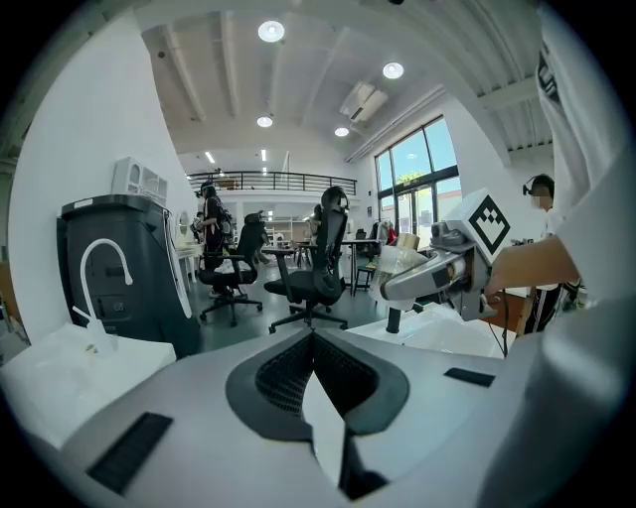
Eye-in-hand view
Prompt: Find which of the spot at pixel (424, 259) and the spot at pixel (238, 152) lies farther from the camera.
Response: spot at pixel (238, 152)

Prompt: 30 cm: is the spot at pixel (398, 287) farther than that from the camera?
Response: no

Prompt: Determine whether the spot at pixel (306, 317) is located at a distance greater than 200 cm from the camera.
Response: no

